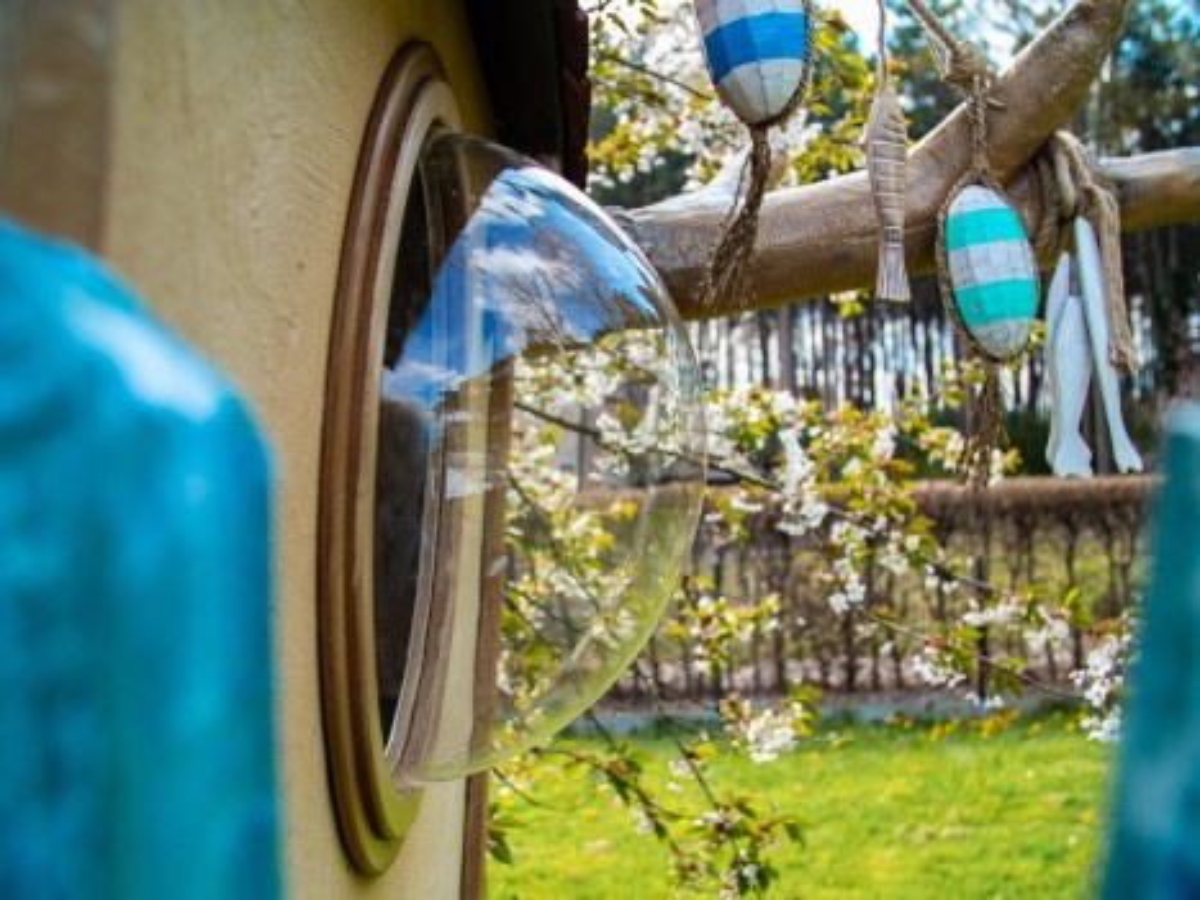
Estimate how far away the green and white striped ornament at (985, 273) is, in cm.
224.6
